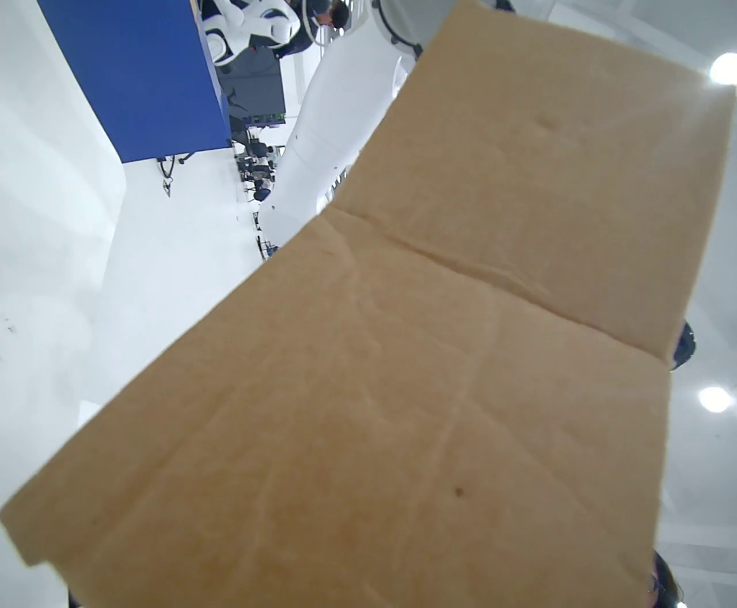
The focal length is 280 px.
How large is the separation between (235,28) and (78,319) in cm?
226.5

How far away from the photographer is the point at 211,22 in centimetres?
155.5

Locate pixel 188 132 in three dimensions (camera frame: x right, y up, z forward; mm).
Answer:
(-566, 593, 878)

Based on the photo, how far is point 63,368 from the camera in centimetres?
25.5

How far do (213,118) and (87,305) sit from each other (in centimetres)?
86.4

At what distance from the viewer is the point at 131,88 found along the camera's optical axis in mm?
718

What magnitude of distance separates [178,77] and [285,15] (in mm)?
1434

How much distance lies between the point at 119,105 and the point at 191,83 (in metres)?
0.217

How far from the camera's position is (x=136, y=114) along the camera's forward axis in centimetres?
77.4

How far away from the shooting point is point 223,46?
168.0cm

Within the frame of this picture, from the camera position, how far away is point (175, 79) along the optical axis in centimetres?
74.7

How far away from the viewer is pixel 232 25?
62.09 inches

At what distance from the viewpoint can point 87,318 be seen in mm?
305

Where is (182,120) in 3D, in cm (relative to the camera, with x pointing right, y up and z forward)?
(-56.5, 61.3, 84.1)

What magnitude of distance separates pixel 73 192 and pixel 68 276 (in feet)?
0.381

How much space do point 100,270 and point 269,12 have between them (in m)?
2.212

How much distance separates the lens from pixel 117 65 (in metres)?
0.662

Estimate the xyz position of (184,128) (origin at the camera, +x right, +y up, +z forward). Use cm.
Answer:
(-57.2, 59.9, 86.4)
